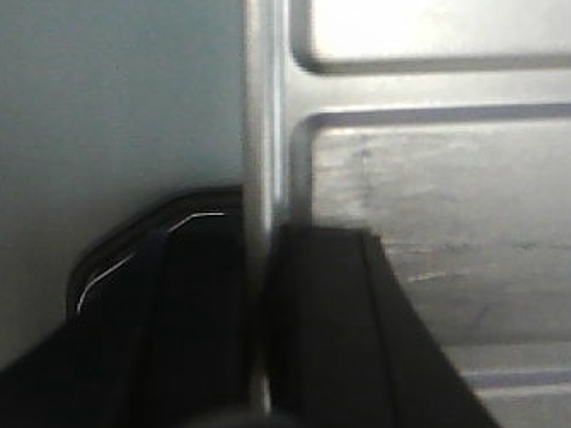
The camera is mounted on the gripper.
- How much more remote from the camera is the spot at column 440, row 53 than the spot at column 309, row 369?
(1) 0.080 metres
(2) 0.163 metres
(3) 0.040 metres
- (3) 0.040 metres
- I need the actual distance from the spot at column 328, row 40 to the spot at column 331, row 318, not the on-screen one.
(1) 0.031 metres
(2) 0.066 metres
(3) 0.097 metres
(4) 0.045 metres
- (4) 0.045 metres
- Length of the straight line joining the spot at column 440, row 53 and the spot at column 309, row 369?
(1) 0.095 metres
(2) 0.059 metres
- (2) 0.059 metres
